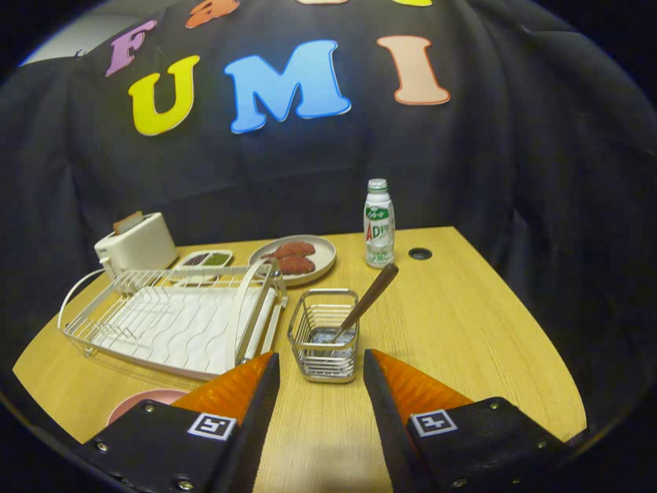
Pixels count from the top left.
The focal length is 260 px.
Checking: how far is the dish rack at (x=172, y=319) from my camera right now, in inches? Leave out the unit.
15.6
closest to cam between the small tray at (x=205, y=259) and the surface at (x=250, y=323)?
surface at (x=250, y=323)
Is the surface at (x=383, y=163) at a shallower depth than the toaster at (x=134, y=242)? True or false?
False.
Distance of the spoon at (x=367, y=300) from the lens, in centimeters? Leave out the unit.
23.6
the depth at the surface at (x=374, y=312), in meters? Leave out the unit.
0.393
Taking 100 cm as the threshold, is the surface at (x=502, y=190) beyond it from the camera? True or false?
False.
